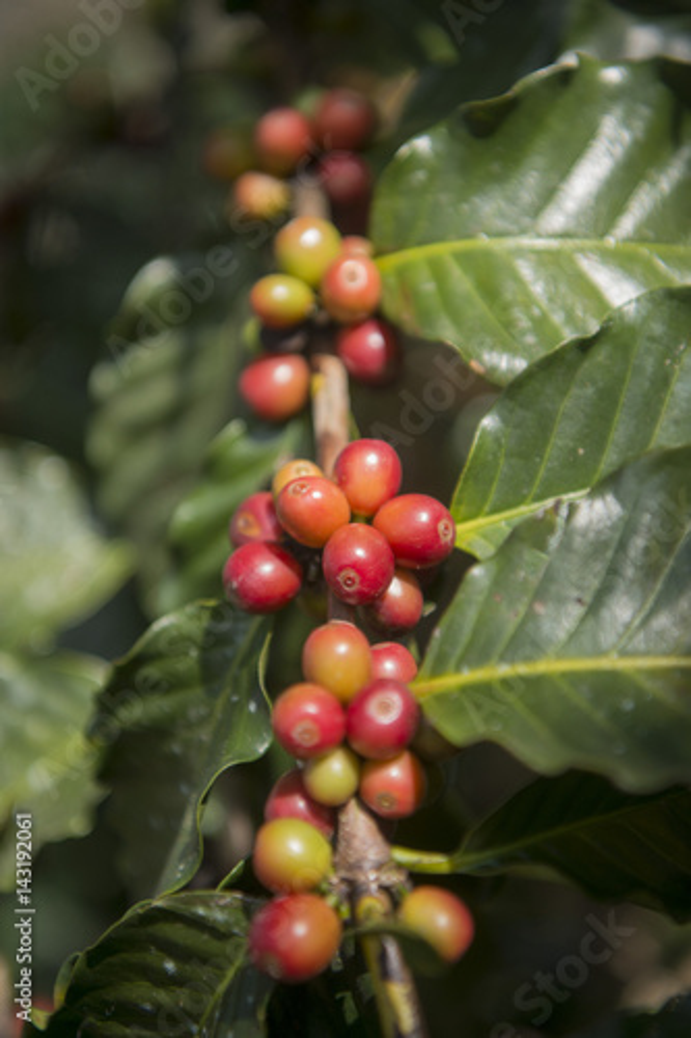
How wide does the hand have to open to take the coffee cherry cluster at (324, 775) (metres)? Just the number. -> 0.023
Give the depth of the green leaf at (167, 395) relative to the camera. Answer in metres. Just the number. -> 0.363
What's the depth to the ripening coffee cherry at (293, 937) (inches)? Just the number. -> 8.4
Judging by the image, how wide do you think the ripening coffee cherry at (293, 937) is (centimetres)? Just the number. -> 1.4
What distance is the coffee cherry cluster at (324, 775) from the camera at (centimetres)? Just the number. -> 23.2
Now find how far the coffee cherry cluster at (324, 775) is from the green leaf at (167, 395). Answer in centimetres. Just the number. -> 15.5
